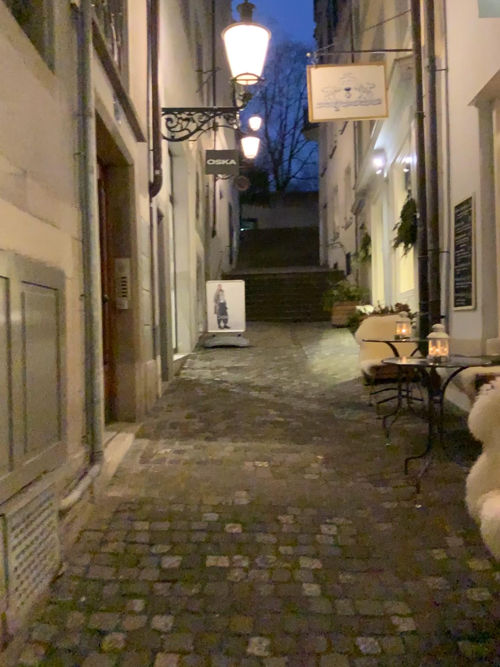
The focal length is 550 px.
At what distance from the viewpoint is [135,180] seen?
450 centimetres

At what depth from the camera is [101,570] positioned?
228cm

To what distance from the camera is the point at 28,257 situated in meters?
2.06

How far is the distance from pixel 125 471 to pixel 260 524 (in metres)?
1.04

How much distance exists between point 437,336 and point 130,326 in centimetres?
242

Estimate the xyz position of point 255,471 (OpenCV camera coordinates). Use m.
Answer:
(0.04, 0.91, 3.45)

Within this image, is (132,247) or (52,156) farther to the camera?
(132,247)

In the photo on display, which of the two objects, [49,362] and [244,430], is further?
[244,430]

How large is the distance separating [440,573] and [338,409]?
104 inches

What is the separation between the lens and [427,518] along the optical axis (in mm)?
2826

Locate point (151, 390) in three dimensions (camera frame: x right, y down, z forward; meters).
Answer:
(-0.87, 0.58, 4.95)

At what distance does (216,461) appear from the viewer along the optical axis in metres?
3.62

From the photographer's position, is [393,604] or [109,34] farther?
[109,34]

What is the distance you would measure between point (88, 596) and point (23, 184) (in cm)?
157

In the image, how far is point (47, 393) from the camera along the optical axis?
226 centimetres

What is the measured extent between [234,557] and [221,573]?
0.43ft

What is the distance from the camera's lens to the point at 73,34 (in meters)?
2.78

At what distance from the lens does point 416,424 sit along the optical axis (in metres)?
4.34

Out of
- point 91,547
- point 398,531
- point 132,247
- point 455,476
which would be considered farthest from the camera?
point 132,247

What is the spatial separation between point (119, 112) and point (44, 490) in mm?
2734

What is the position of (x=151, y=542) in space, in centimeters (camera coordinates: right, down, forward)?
(-45, 98, 253)

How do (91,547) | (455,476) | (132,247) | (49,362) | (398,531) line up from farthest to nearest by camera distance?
(132,247) → (455,476) → (398,531) → (91,547) → (49,362)

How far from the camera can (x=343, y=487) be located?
10.6 feet
